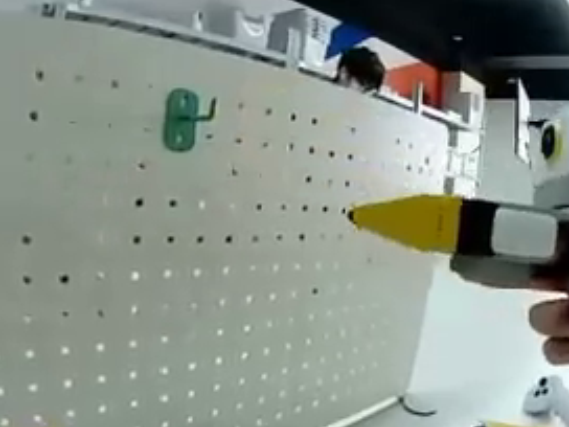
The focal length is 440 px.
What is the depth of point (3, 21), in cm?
21.3
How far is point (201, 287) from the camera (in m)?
0.34
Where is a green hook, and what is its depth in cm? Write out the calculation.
Position in the image: (187, 118)
Endpoints: (175, 152), (195, 92)
Span in pixels = √((195 − 175)² + (152 − 92)²) = 63 px
True span ≈ 4.6 cm
Distance = focal length × true span ÷ span in pixels = 440 × 4.6 ÷ 63 = 32.1 cm
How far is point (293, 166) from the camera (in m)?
0.38
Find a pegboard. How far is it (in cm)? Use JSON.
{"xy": [11, 306], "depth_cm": 24.8}
